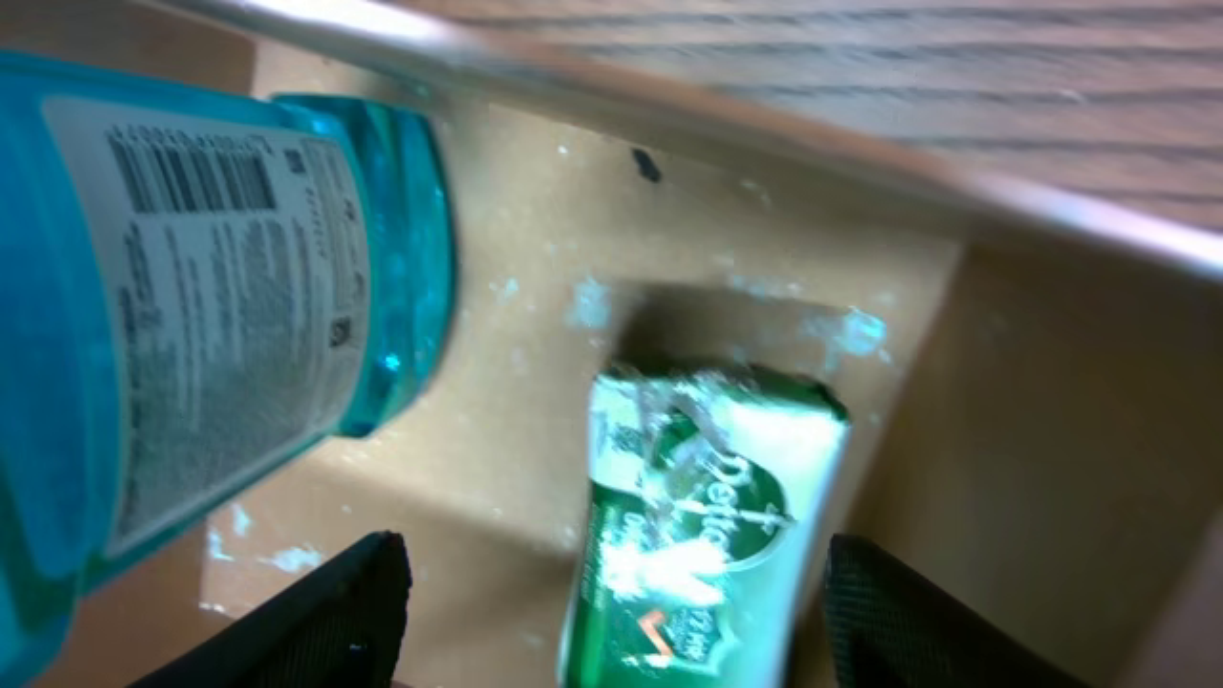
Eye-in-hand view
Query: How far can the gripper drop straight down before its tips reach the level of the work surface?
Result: The tips are 7.5 centimeters up.
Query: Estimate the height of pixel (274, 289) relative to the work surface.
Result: It's 7.1 centimeters up.
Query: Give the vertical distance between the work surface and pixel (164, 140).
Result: Its height is 8.3 centimeters.
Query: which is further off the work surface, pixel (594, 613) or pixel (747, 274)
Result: Pixel (594, 613) is higher.
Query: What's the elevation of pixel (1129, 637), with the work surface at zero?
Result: It's 8.5 centimeters up.
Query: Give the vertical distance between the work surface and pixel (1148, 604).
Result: It's 8.4 centimeters up.
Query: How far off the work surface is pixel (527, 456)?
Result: Its height is 0.0 centimeters.
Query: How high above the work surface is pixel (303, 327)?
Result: It's 6.5 centimeters up.
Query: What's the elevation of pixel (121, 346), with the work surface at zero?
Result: Its height is 9.7 centimeters.
